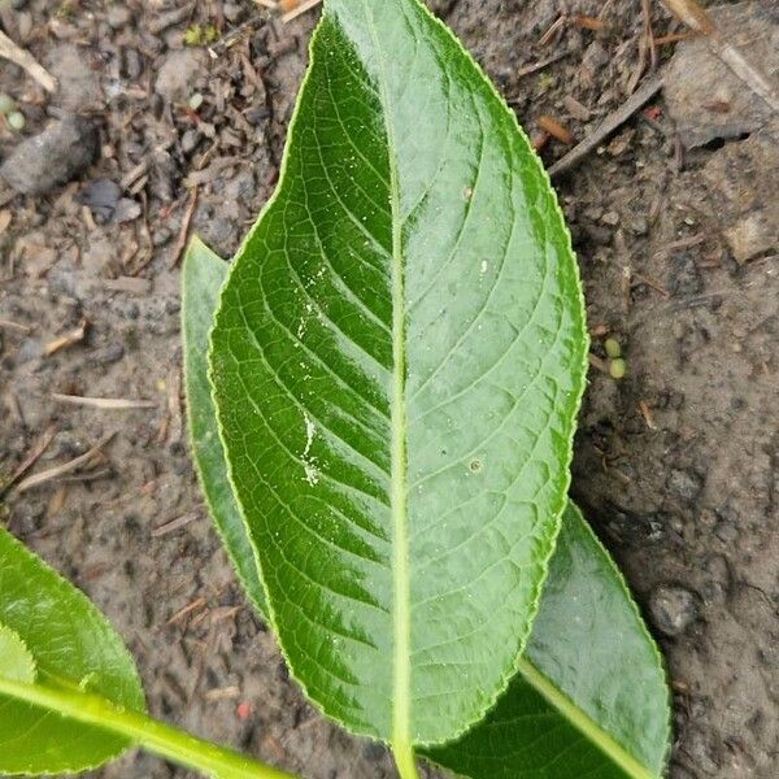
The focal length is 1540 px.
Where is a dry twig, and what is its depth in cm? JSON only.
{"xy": [608, 126], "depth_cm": 17.2}
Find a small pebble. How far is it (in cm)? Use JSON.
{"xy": [673, 609], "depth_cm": 16.5}
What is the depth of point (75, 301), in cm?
19.4
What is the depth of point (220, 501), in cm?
16.3
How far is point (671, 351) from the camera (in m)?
0.166
